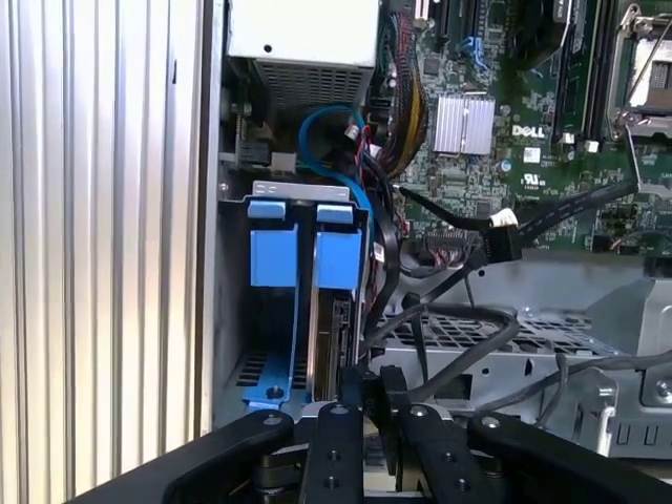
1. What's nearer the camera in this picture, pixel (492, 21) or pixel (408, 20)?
Pixel (408, 20) sits closer.
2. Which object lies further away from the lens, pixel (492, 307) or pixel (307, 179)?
Pixel (492, 307), by depth.
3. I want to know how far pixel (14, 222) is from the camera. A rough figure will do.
33 cm from the camera.
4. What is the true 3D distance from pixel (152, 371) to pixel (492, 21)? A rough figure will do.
Approximately 39 cm.
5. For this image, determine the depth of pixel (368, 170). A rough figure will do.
Roughly 25 cm from the viewpoint.
